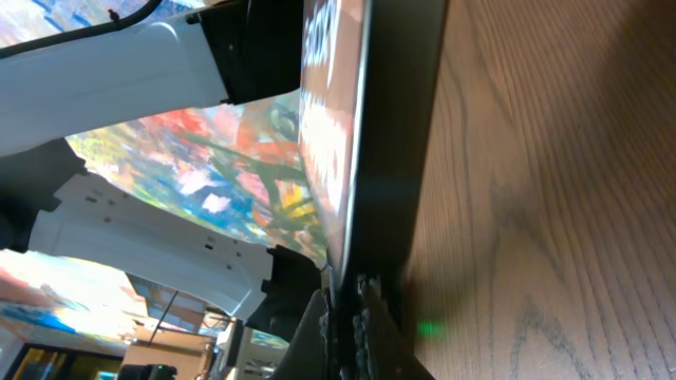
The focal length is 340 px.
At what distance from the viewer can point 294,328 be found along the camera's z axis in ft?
1.133

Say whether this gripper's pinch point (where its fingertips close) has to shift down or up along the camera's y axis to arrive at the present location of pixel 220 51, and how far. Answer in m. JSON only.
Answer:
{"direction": "up", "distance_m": 0.117}

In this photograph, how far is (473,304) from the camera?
0.974 ft

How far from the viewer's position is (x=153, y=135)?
1030mm

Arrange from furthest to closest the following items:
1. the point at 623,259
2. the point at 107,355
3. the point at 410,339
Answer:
the point at 107,355 > the point at 410,339 > the point at 623,259

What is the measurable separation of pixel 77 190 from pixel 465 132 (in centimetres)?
38.4

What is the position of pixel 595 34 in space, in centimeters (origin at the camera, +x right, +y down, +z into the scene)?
(20.0, -11.8, 26.1)

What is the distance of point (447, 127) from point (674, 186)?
0.259 meters

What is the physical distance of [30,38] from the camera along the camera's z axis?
32.31 inches

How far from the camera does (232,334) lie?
142.6cm

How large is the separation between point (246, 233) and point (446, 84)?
1.161 metres

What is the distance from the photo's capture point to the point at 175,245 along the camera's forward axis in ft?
1.033

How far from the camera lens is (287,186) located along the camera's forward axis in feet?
3.819

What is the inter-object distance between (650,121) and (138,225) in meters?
0.386

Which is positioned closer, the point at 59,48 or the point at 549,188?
the point at 59,48

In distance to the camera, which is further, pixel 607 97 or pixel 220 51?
pixel 607 97

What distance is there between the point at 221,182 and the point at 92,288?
1.958 meters

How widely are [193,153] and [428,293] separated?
3.032 ft

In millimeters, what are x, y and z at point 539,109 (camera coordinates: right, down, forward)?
(176, -68, 292)

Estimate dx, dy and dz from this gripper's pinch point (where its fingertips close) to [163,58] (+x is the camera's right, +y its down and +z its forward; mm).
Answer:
(-104, -114, 112)

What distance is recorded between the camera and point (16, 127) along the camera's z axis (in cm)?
22.4

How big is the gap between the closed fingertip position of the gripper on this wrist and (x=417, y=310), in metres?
0.307

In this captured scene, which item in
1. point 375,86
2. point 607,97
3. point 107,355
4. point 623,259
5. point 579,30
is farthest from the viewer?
point 107,355

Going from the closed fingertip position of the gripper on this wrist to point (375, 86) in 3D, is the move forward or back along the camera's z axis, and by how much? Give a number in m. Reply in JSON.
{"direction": "back", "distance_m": 0.034}

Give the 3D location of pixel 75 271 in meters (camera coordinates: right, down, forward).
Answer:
(-1.687, 0.546, 2.208)

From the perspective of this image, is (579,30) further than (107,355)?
No

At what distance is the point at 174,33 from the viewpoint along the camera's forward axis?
20.1 cm
